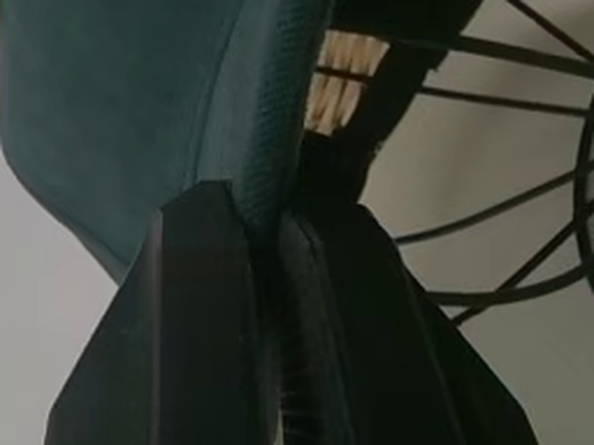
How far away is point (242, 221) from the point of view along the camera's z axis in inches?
3.60

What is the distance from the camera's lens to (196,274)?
0.078 metres

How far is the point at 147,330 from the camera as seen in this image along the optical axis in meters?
0.072

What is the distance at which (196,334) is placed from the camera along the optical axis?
7.1cm

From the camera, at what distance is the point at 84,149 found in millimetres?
190

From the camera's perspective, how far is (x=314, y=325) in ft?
0.248

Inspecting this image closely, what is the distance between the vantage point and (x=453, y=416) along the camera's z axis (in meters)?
0.069

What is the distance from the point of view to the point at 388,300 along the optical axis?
77 millimetres

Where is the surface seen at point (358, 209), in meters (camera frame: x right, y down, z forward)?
(0.006, -0.001, 0.089)

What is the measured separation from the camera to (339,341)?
72mm

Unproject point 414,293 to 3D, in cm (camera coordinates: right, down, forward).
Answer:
(0.9, 0.6, 7.9)

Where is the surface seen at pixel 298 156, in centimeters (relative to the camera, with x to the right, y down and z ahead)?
(0.0, -0.7, 9.5)
